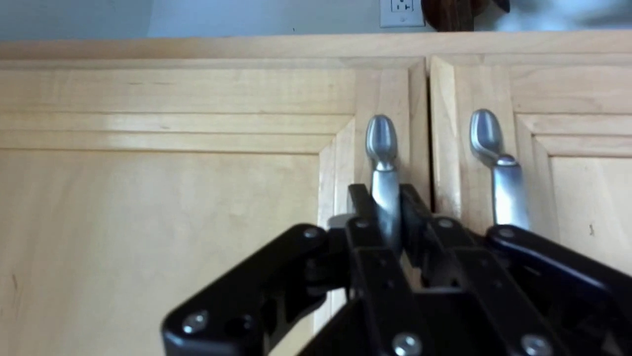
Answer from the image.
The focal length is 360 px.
farther item, the point at (x=324, y=26) vs the point at (x=445, y=301): the point at (x=324, y=26)
farther item, the point at (x=406, y=128) vs the point at (x=5, y=66): the point at (x=5, y=66)
the point at (x=234, y=72) depth from viewpoint: 21.1 centimetres
